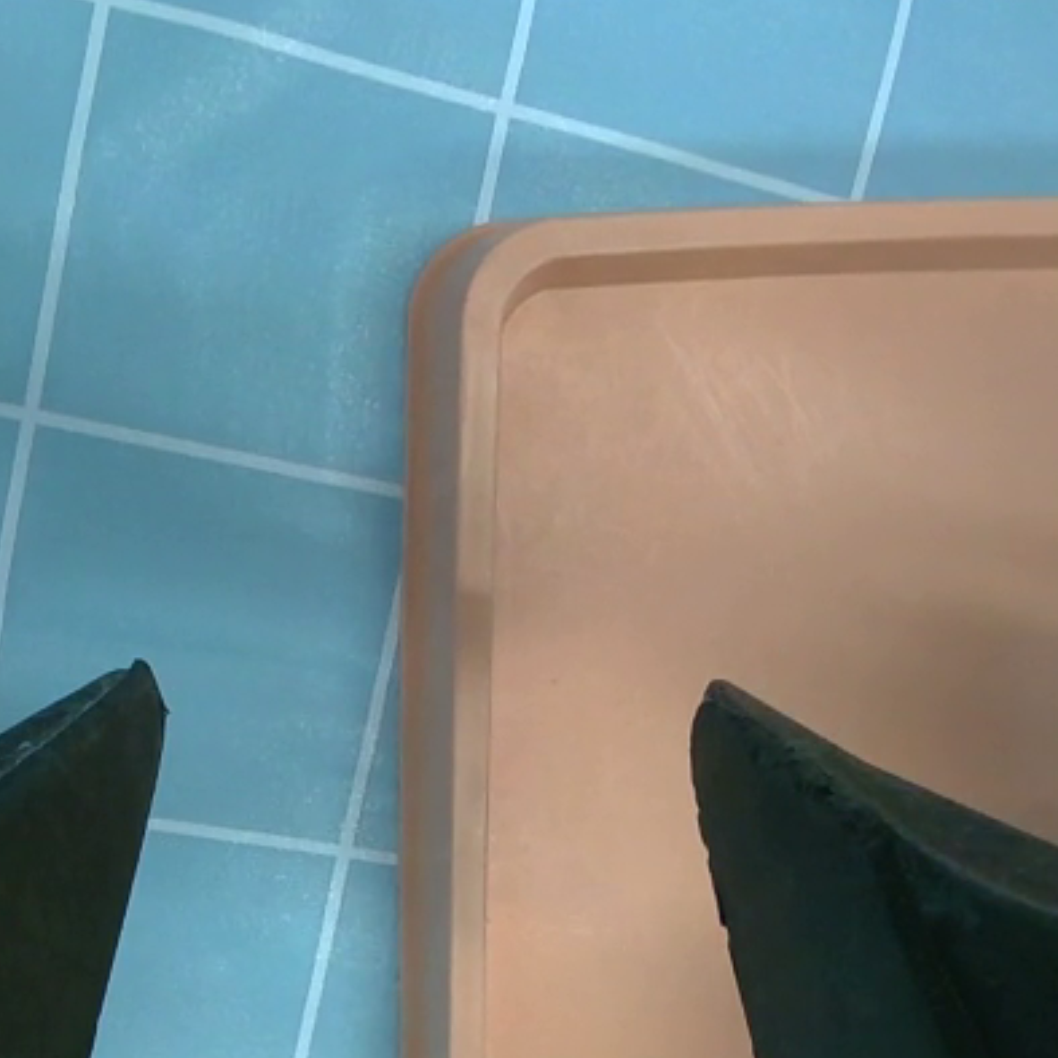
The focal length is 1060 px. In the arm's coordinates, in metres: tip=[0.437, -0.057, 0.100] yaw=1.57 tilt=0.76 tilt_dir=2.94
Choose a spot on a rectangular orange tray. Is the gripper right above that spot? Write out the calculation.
Rectangular orange tray: at (890, 468)
Spot straight below the gripper: (359, 610)
Offset right in the picture: about 0.114 m
Offset up in the picture: about 0.030 m
Picture right, in the arm's axes = (cos(yaw), sin(yaw)) = (cos(1.57), sin(1.57)) = (0.001, 1.000)
Picture up, in the arm's axes = (-sin(yaw), cos(yaw)) = (-1.000, 0.001)
Move = offset right * picture right + offset up * picture up = 0.114 * (0.001, 1.000) + 0.030 * (-1.000, 0.001) = (-0.030, 0.114) m
New position = tip + move = (0.437, -0.057) + (-0.030, 0.114) = (0.407, 0.057) m
Length of the move = sqrt((-0.030)^2 + 0.114^2) = 0.118 m
Lined up (within 0.02 m)? 0.118 >= 0.02, so no
